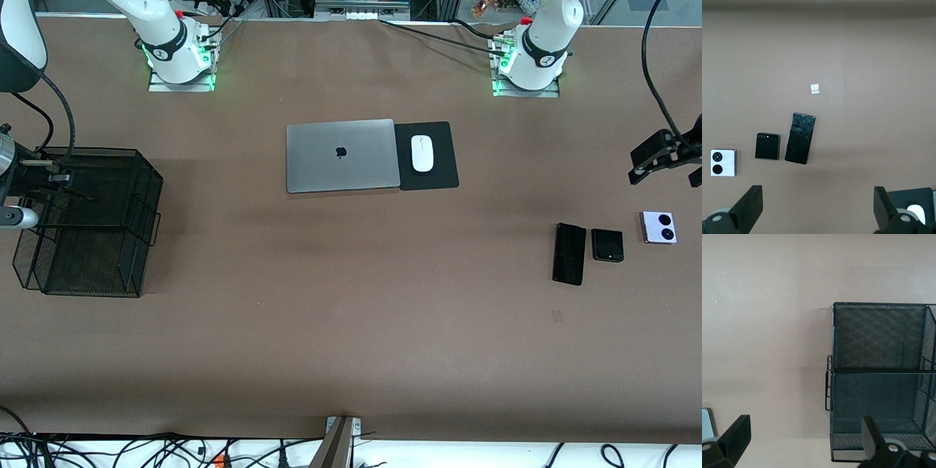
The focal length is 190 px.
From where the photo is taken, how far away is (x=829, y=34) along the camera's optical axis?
0.599m

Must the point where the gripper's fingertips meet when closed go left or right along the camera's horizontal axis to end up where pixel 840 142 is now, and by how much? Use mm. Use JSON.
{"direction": "right", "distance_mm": 71}

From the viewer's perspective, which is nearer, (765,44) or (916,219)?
(916,219)

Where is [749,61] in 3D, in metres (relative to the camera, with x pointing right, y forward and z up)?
(-0.220, 0.613, 0.175)

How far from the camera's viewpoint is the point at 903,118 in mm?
599

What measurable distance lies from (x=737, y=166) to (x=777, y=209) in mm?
193

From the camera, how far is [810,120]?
0.605 metres

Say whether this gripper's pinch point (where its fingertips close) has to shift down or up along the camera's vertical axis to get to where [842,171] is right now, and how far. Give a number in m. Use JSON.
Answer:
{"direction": "down", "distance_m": 0.114}

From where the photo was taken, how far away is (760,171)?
62.5 centimetres

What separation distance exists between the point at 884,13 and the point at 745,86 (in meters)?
0.500

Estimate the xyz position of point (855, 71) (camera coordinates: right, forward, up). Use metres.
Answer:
(0.118, 0.600, 0.144)

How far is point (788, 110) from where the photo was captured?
24.21 inches

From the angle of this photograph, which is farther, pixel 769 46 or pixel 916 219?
pixel 769 46

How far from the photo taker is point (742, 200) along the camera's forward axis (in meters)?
0.128

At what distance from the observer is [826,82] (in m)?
0.606

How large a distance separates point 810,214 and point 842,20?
2.088 feet

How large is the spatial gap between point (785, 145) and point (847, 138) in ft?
0.672

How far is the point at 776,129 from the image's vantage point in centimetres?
61.9

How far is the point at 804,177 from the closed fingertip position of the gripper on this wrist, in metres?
0.478

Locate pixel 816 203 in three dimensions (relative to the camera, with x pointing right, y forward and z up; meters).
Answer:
(-0.009, 0.620, -0.284)

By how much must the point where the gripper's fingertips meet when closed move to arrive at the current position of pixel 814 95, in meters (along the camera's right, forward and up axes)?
(-0.014, 0.446, 0.132)

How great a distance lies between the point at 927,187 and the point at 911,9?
0.583 metres

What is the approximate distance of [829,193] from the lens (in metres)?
0.617

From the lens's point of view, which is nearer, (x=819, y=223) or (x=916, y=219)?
(x=916, y=219)

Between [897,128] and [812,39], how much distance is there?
39.8 centimetres
